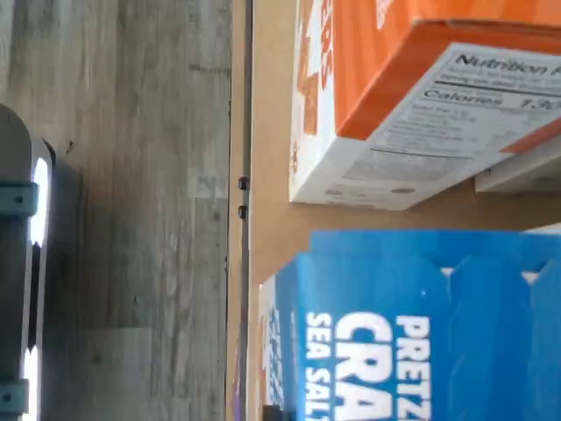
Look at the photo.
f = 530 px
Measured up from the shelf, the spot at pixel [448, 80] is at 7.2 in.
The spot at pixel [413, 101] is 6.6 in above the shelf.
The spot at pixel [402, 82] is 7.0 in above the shelf.
